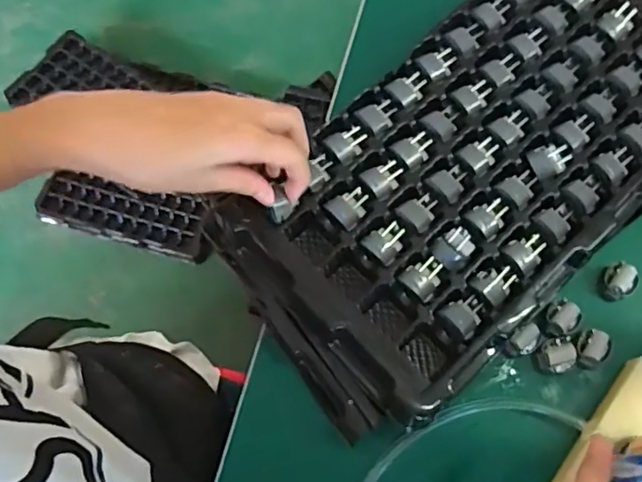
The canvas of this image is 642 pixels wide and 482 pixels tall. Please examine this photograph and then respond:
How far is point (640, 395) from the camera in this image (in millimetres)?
373

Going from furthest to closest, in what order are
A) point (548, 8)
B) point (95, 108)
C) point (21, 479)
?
point (548, 8) > point (95, 108) > point (21, 479)

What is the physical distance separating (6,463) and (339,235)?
23.2cm

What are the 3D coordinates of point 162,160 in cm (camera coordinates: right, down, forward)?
(-8.7, -4.4, 33.7)

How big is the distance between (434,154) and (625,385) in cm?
21.1

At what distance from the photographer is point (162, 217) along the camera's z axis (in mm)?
1280

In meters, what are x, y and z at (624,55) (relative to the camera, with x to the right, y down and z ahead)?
(0.233, -0.142, 0.430)

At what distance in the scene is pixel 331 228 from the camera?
411 mm

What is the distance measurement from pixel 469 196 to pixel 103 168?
9.22 inches

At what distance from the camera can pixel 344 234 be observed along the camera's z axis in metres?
0.402

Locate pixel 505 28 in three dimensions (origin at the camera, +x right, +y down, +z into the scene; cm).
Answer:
(14.4, -16.4, 44.6)

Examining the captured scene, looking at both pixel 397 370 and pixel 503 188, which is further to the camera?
pixel 503 188

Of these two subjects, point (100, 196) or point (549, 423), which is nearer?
point (549, 423)

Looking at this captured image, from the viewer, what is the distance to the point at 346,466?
15.83 inches

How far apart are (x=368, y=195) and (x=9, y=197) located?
1.133 m

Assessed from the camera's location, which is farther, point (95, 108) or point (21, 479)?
point (95, 108)

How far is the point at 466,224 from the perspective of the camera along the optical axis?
40.3 cm

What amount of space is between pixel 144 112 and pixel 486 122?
0.782ft

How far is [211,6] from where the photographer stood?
1.537m

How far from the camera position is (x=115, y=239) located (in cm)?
129.1

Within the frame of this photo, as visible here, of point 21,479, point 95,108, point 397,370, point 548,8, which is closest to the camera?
point 21,479

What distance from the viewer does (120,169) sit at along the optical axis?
33.7 cm

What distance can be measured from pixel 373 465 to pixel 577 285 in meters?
0.205
